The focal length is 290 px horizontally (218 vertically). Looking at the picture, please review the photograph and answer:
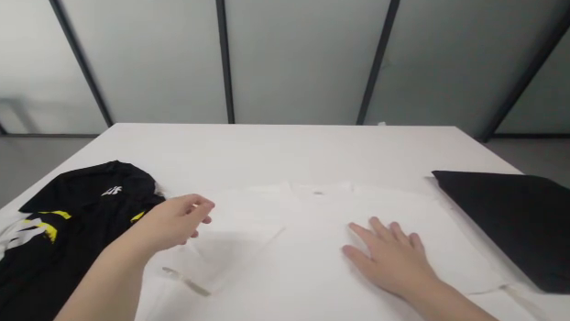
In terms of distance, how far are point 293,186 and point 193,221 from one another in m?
0.320

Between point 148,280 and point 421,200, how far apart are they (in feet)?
1.881

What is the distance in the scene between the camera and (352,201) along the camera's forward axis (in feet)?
2.102

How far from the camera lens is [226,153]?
2.597 ft

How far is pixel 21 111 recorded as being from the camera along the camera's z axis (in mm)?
2294

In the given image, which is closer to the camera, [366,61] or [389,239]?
[389,239]

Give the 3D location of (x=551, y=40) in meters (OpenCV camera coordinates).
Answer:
(1.713, -1.039, 2.048)

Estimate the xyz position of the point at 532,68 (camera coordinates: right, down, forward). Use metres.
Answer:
(1.733, -0.870, 2.218)

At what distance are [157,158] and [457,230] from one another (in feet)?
2.405

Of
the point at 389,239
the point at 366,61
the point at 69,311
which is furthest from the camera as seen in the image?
the point at 366,61

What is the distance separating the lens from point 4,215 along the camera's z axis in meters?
0.510

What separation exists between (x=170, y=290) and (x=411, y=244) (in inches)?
15.94

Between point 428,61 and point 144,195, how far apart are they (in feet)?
7.145

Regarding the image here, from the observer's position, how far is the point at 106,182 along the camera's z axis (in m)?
0.644

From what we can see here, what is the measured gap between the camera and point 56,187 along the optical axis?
61.7 centimetres

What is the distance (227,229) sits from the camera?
0.545m

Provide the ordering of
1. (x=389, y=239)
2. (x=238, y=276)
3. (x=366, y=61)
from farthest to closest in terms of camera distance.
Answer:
(x=366, y=61) → (x=389, y=239) → (x=238, y=276)

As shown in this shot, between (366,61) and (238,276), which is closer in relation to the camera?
(238,276)

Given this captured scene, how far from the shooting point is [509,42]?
6.698ft

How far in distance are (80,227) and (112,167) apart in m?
0.259

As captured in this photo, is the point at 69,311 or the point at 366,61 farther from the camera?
the point at 366,61

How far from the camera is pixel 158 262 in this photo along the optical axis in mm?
459

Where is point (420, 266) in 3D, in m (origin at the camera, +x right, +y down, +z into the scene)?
(0.198, 0.209, 0.452)
